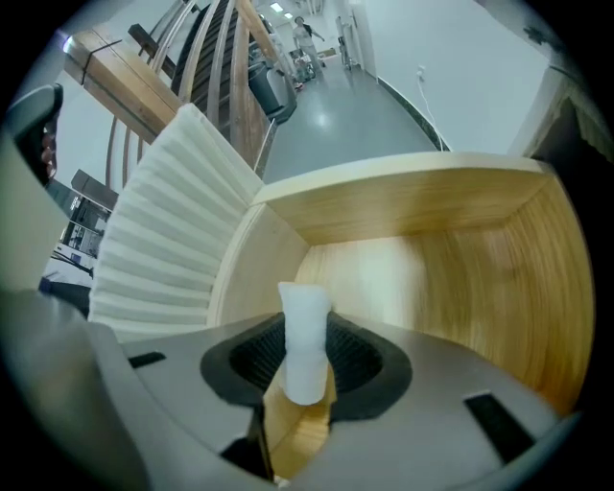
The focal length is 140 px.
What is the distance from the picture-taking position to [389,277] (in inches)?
5.27

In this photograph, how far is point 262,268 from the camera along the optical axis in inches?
4.85

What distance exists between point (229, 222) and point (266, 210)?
0.028 meters

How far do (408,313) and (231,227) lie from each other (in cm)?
17.5

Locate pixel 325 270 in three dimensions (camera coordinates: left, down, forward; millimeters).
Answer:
(-23, 32, 166)

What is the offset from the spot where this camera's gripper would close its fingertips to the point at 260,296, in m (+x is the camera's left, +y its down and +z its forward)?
(0.035, -0.003, 0.020)

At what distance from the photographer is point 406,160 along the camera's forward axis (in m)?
0.067

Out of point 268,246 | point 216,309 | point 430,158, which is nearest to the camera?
point 430,158

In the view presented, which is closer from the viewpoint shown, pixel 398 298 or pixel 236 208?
pixel 236 208

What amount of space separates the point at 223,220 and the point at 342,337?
0.110 meters

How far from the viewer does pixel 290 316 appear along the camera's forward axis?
3.91 inches

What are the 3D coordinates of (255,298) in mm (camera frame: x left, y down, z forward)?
(45, 50, 122)

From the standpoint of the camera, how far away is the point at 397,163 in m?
0.068

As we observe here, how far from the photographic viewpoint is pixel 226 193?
87mm

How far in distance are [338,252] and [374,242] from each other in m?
0.043

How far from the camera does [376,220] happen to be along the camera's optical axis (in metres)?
0.115

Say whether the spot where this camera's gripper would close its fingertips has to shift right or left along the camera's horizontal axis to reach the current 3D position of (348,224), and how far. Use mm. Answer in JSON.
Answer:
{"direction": "right", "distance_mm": 45}

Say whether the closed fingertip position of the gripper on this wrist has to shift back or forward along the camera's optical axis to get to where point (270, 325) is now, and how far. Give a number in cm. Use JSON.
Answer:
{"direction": "back", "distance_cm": 2.2}

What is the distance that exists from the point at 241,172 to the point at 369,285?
0.154 m

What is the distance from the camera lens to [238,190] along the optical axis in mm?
93

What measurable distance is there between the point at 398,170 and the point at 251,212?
0.100 m

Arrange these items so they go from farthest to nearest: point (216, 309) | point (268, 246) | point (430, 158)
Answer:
point (268, 246)
point (216, 309)
point (430, 158)

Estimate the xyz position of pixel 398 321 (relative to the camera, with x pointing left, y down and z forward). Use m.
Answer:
(-0.091, 0.078, 0.118)

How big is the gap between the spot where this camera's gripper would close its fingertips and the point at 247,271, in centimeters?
5.0

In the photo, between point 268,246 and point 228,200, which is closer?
point 228,200

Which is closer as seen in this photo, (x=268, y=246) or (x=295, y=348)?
(x=295, y=348)

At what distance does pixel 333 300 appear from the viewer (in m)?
0.153
